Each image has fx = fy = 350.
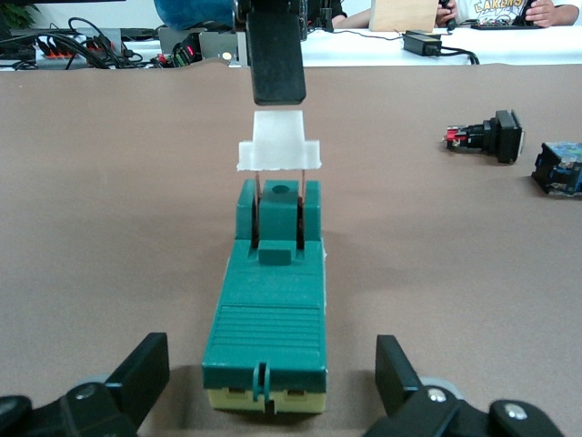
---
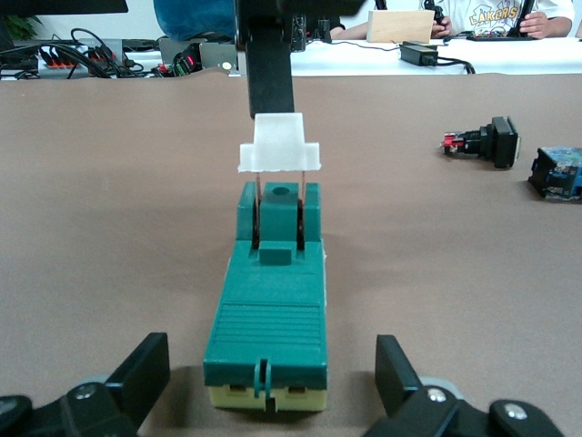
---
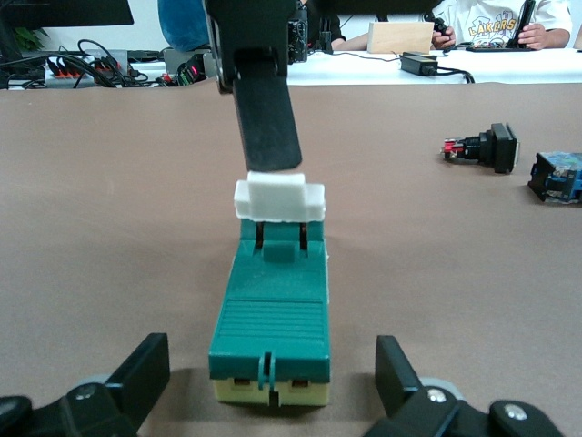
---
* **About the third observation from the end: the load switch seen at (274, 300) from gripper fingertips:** 1.5 inches.
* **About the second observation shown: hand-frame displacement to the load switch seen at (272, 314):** 0.1 inches right, 1.1 inches up, 1.0 inches back.
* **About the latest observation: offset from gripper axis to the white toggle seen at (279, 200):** 0.2 inches right, 2.9 inches up.
